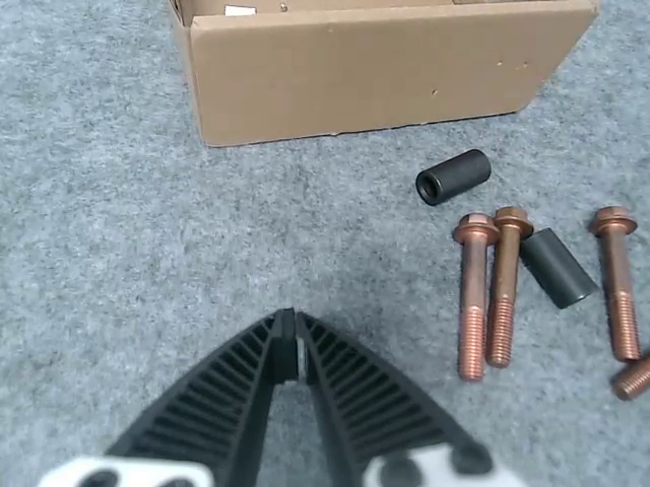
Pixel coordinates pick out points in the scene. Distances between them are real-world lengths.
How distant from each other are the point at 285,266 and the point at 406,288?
4.9 cm

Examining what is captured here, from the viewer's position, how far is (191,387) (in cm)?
9.8

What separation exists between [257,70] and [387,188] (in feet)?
0.240

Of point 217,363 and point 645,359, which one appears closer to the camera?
point 217,363

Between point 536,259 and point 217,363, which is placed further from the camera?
point 536,259

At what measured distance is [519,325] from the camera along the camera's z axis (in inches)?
7.19

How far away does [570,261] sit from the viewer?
0.595 feet

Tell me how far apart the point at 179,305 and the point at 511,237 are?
5.18 inches

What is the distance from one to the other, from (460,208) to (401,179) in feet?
0.093

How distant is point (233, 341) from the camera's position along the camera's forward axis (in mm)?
117

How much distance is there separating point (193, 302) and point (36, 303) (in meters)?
0.053

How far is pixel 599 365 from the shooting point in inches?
7.21

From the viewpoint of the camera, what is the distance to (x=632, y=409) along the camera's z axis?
0.590 feet

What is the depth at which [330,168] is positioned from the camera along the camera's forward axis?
0.653ft

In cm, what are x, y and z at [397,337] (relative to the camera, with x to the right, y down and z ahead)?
(3.1, 3.7, 17.5)

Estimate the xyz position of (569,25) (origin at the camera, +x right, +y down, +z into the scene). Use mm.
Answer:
(99, -84, 180)

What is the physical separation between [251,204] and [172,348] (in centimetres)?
6.3

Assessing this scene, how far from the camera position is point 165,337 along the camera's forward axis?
0.163 metres

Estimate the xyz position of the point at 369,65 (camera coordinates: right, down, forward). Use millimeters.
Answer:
(20, -66, 174)

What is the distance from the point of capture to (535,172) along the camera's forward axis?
0.212 metres

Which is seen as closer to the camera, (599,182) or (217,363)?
(217,363)
